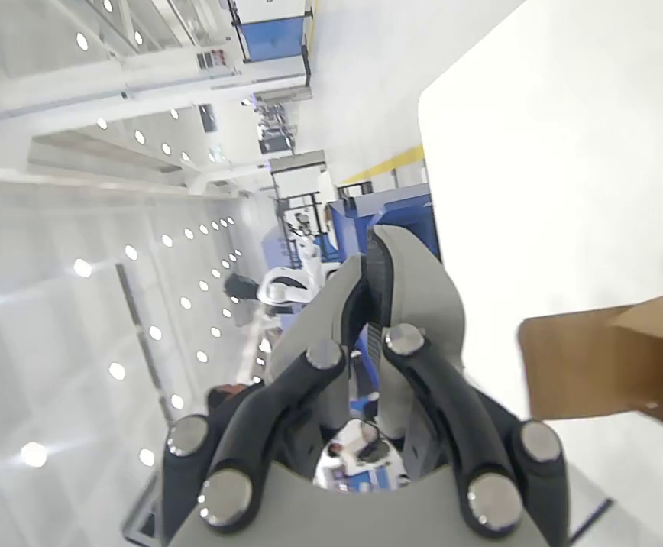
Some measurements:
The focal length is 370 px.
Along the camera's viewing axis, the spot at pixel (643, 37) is 255 millimeters out.
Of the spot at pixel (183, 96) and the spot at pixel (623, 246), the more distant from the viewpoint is the spot at pixel (183, 96).
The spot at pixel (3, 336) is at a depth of 3732 millimeters.
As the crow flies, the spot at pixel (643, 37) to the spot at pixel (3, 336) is 5056 millimeters.
